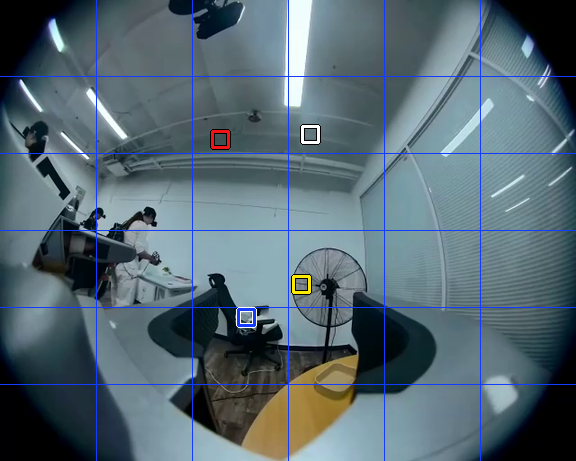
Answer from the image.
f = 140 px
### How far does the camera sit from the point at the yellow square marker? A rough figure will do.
About 134 cm.

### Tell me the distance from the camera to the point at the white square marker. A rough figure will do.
193 cm, roughly.

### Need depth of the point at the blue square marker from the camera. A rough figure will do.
It's roughly 135 cm from the lens.

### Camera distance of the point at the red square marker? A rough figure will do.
It's roughly 224 cm from the lens.

